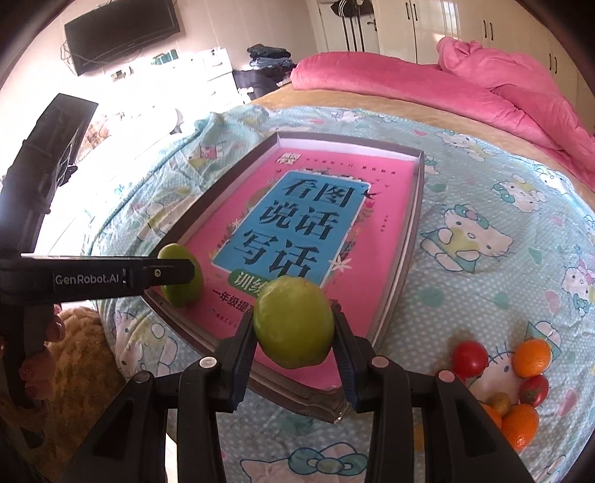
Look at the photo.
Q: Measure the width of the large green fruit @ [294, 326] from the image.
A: approx. 3.7 centimetres
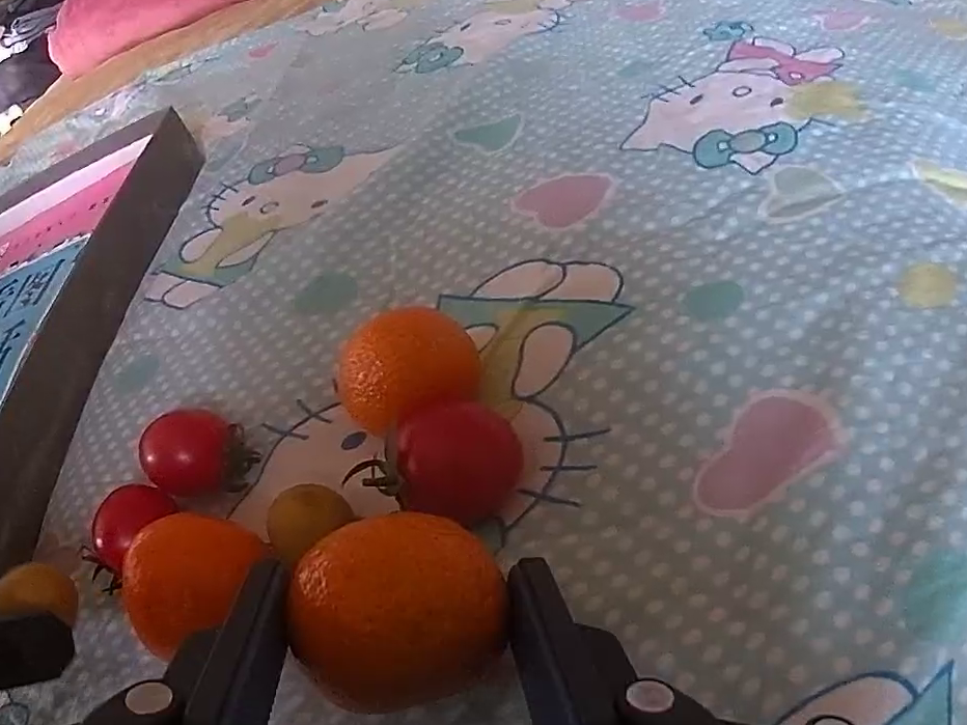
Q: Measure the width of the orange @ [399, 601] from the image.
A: approx. 3.9 centimetres
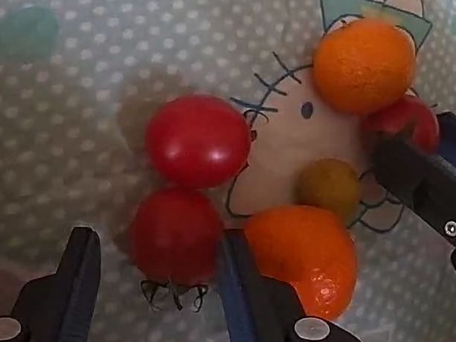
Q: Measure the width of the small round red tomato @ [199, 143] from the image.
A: approx. 3.1 centimetres
